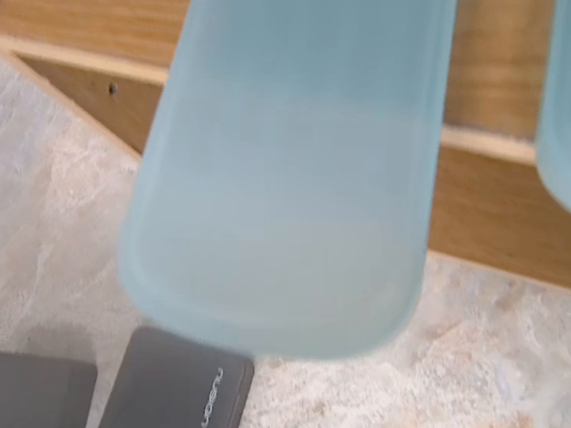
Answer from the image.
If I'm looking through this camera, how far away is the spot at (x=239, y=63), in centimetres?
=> 13.7 cm
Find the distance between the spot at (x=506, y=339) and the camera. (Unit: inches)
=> 10.9 in
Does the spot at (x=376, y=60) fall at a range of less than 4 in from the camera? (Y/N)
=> N
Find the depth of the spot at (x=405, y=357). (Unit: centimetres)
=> 29.3 cm
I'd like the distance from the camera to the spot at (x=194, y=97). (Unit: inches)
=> 5.5 in
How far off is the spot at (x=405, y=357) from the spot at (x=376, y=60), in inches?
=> 8.0 in
